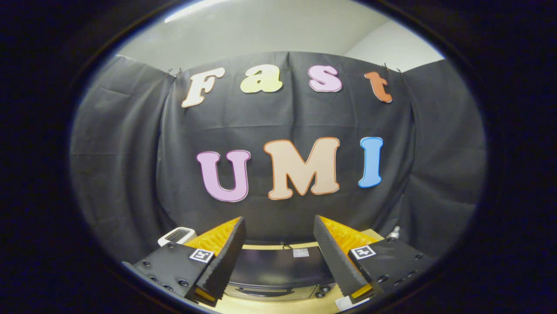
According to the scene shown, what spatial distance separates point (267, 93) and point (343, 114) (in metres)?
0.44

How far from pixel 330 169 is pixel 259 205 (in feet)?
1.40

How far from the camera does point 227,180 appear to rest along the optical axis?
0.72 metres

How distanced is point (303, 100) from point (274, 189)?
558 millimetres

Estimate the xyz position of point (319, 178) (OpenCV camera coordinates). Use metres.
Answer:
(0.188, 0.092, 0.701)

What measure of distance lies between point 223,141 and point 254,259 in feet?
2.13

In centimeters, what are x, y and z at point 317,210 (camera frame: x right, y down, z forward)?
(19.2, 29.5, 71.5)

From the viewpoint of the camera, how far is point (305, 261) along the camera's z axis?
0.37 meters

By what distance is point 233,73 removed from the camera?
702 millimetres

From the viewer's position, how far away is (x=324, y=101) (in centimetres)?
69.9

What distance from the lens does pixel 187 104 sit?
0.71m

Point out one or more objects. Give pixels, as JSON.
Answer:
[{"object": "toaster oven", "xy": [278, 272]}]

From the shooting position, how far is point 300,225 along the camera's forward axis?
0.72 m

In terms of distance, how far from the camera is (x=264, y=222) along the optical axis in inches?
28.28

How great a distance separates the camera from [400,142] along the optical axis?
71.5 cm
